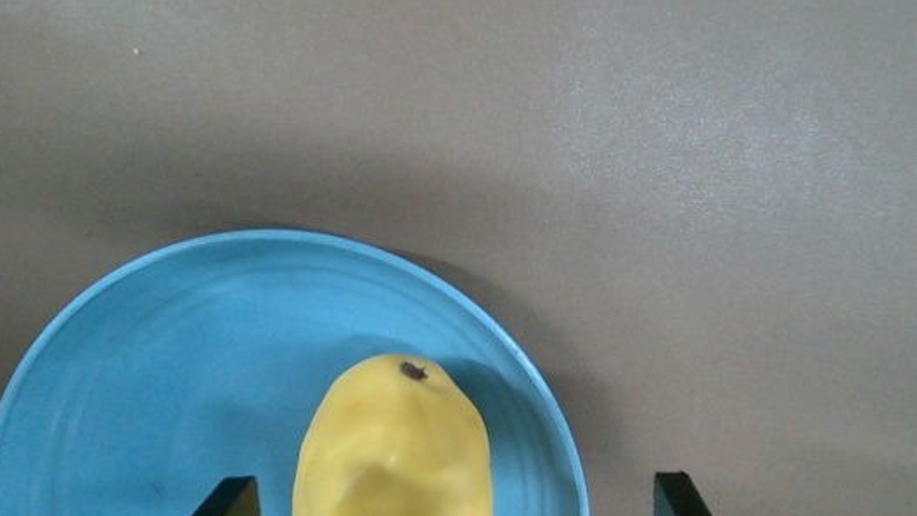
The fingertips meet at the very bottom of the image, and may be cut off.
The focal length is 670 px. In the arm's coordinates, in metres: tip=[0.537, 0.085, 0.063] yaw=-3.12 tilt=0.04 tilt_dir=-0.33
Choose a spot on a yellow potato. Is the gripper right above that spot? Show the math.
Yellow potato: pixel (393, 480)
Spot straight below the gripper: (463, 478)
Gap right in the picture ≈ -0.017 m
Gap up in the picture ≈ 0.002 m
Picture right, in the arm's axes = (cos(yaw), sin(yaw)) = (cos(-3.12), sin(-3.12)) = (-1.000, -0.022)
Picture up, in the arm's axes = (-sin(yaw), cos(yaw)) = (0.022, -1.000)
Move = gap right · picture right + gap up · picture up = -0.017 · (-1.000, -0.022) + 0.002 · (0.022, -1.000) = (0.017, -0.002) m
Goal = tip + move = (0.537, 0.085) + (0.017, -0.002) = (0.554, 0.083) m
Length of the move = √(0.017² + (-0.002)²) = 0.017 m
Lined up (within 0.02 m)? 0.017 < 0.02, so yes
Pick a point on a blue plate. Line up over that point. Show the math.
Blue plate: pixel (182, 376)
Spot straight below the gripper: (463, 478)
Gap right in the picture ≈ -0.100 m
Gap up in the picture ≈ 0.012 m
Picture right, in the arm's axes = (cos(yaw), sin(yaw)) = (cos(-3.12), sin(-3.12)) = (-1.000, -0.022)
Picture up, in the arm's axes = (-sin(yaw), cos(yaw)) = (0.022, -1.000)
Move = gap right · picture right + gap up · picture up = -0.100 · (-1.000, -0.022) + 0.012 · (0.022, -1.000) = (0.100, -0.010) m
Goal = tip + move = (0.537, 0.085) + (0.100, -0.010) = (0.637, 0.075) m
Length of the move = √(0.100² + (-0.010)²) = 0.100 m
Lined up already (within 0.02 m)? 0.100 ≥ 0.02, so no
